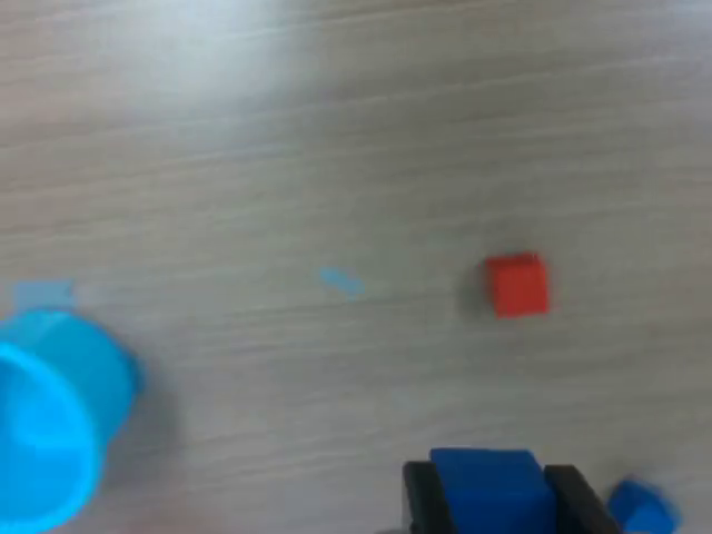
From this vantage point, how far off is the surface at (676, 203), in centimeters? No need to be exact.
34 cm
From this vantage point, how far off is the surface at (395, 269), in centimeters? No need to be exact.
36 cm
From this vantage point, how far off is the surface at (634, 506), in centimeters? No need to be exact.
37 cm
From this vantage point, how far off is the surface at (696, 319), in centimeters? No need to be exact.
36 cm
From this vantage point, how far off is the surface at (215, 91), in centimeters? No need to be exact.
33 cm
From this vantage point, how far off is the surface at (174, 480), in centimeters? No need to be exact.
40 cm
